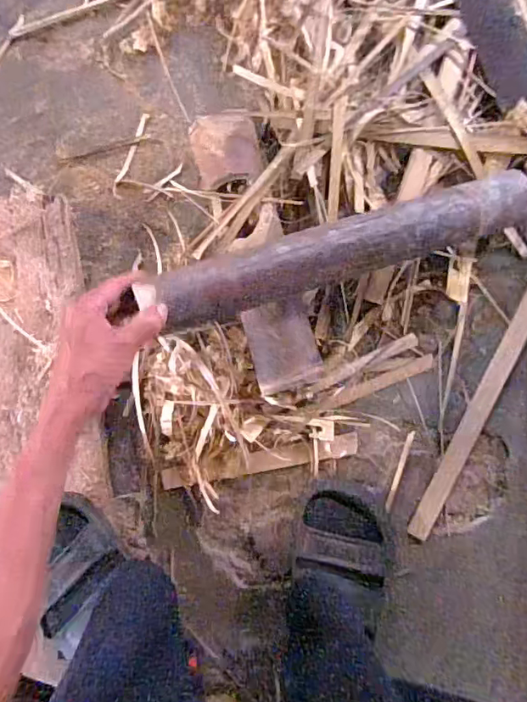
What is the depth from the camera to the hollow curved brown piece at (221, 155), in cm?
57.8
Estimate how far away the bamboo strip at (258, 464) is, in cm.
58.6
